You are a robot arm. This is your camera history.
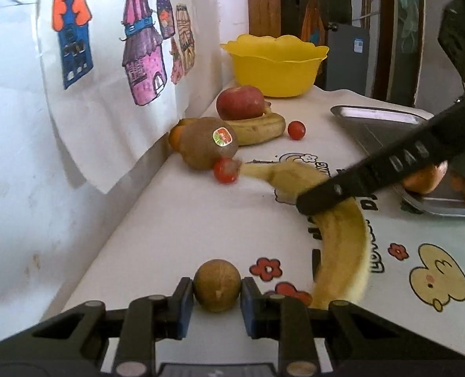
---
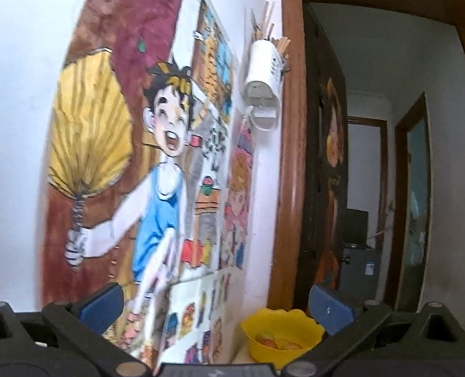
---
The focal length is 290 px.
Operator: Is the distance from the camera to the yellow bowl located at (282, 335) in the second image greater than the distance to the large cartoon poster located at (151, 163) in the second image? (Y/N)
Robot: Y
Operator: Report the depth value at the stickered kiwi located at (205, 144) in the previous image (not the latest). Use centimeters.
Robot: roughly 27.8 centimetres
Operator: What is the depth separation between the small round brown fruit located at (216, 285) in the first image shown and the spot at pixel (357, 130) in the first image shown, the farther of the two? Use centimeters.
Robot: roughly 27.6 centimetres
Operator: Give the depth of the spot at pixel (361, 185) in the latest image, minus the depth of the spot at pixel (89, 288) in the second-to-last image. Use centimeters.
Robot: 241.9 centimetres
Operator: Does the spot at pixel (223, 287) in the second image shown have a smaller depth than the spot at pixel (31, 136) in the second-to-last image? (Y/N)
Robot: N
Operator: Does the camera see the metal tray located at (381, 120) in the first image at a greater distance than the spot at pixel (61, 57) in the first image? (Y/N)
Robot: Y
